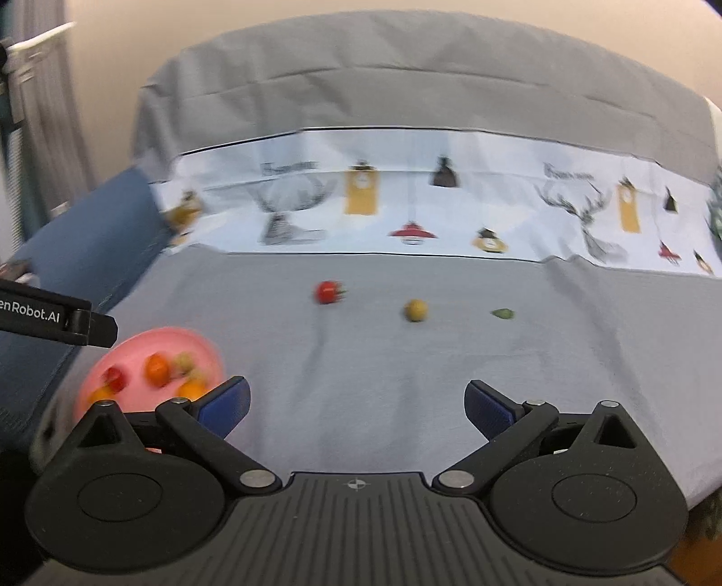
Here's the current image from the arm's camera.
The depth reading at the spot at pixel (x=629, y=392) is 0.30 meters.
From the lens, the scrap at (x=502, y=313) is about 0.43 meters away.
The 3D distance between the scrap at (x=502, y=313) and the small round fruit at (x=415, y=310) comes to 0.12 meters.
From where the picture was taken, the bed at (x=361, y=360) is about 0.38 meters away.
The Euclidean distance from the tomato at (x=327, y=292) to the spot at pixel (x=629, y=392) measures 0.42 meters.
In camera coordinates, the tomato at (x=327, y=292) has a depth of 0.46 meters.
